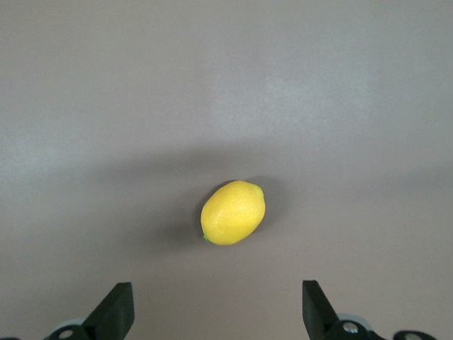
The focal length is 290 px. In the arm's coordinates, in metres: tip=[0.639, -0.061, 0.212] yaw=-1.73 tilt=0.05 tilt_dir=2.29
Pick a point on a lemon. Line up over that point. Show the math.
Lemon: at (232, 212)
Spot straight below the gripper: (230, 211)
Error right in the picture ≈ 0.002 m
Error up in the picture ≈ -0.002 m
Picture right, in the arm's axes = (cos(yaw), sin(yaw)) = (cos(-1.73), sin(-1.73)) = (-0.159, -0.987)
Picture up, in the arm's axes = (-sin(yaw), cos(yaw)) = (0.987, -0.159)
Move = error right * picture right + error up * picture up = 0.002 * (-0.159, -0.987) + (-0.002) * (0.987, -0.159) = (-0.002, -0.002) m
New position = tip + move = (0.639, -0.061) + (-0.002, -0.002) = (0.637, -0.063) m
Distance to move = sqrt((-0.002)^2 + (-0.002)^2) = 0.003 m
Lined up before moving (within 0.02 m)? 0.003 < 0.02, so yes
